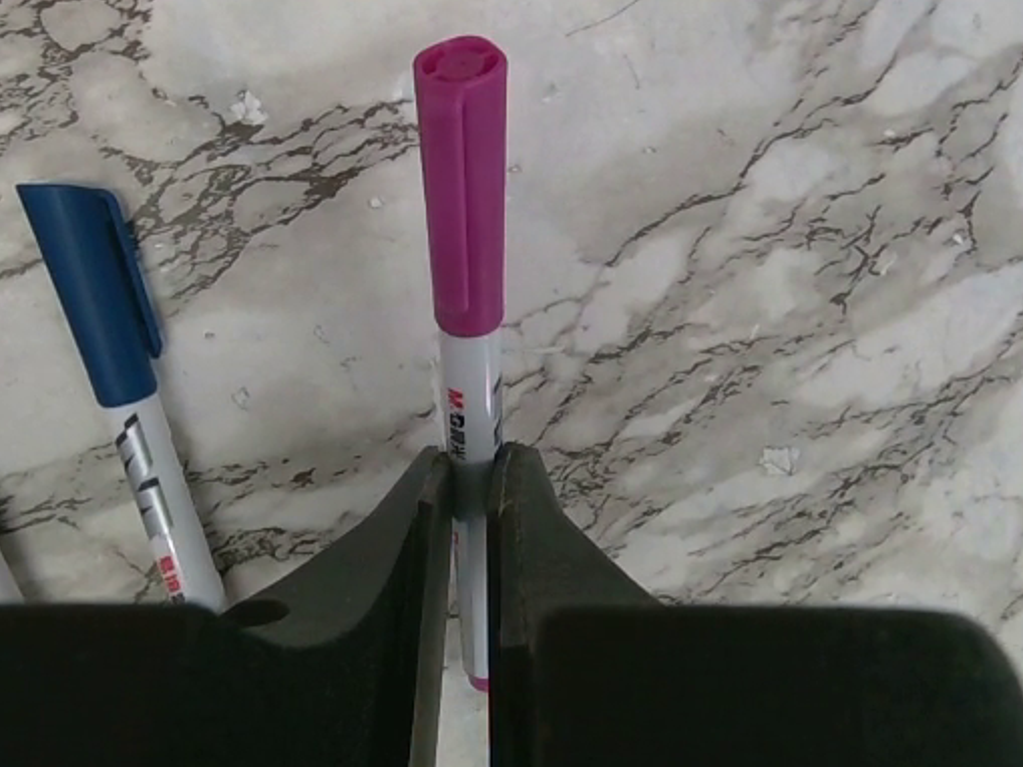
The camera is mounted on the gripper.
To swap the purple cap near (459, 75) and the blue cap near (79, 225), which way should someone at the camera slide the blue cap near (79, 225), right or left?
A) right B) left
A
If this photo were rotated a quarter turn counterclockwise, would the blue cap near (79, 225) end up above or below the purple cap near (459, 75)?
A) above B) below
B
